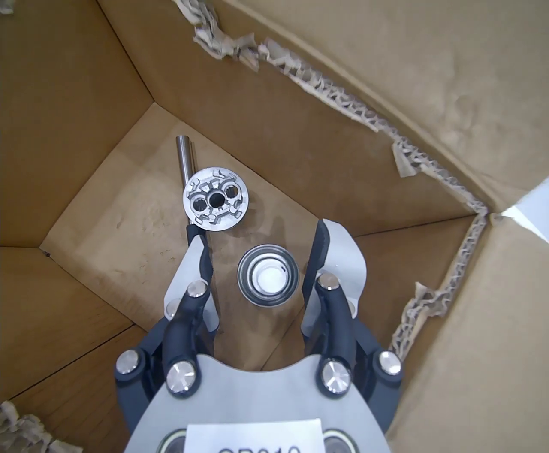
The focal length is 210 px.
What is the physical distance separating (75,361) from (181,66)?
0.226 m

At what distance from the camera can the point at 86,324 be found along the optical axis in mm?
173

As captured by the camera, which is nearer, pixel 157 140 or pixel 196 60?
pixel 196 60

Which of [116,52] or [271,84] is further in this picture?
[116,52]

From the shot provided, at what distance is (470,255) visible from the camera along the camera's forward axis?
103 mm

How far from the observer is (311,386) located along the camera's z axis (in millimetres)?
60

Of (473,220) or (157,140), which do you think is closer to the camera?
(473,220)

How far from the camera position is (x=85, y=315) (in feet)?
0.596

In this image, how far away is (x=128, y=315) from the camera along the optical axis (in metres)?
0.218

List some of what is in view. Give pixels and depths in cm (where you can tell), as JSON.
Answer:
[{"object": "steel rod", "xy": [183, 155], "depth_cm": 22.5}, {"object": "slotted metal disc", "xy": [215, 198], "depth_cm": 19.0}, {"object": "spray can", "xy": [268, 277]}]

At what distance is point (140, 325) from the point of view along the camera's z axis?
21.8cm

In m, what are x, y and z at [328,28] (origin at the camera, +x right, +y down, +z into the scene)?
(0.026, -0.091, 0.086)

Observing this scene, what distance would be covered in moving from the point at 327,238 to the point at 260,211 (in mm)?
149

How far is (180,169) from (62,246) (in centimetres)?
15.3

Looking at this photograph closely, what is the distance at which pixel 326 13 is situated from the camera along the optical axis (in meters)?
0.084

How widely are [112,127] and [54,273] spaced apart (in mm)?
163

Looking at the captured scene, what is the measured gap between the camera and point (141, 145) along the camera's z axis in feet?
0.780

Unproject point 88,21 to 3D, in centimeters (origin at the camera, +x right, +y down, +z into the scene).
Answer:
(-13.8, -16.0, 13.4)
